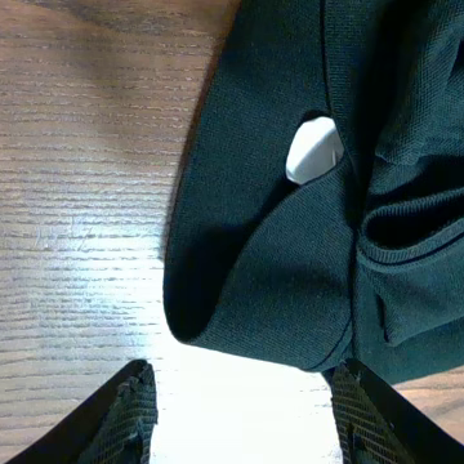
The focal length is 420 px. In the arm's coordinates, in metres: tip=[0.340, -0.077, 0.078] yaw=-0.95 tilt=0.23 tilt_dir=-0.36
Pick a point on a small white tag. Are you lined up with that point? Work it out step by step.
Small white tag: at (313, 148)
Going straight down, the gripper lands at: (205, 250)
Error right in the image ~ 0.043 m
Error up in the image ~ 0.040 m
Image right, in the arm's axes = (cos(yaw), sin(yaw)) = (cos(-0.95), sin(-0.95)) = (0.582, -0.813)
Image up, in the arm's axes = (-sin(yaw), cos(yaw)) = (0.813, 0.582)
Move = error right * image right + error up * image up = 0.043 * (0.582, -0.813) + 0.040 * (0.813, 0.582) = (0.058, -0.012) m
New position = tip + move = (0.340, -0.077) + (0.058, -0.012) = (0.398, -0.089) m
Length of the move = sqrt(0.058**2 + (-0.012)**2) = 0.059 m
Lined up (within 0.02 m)? 0.059 >= 0.02, so no
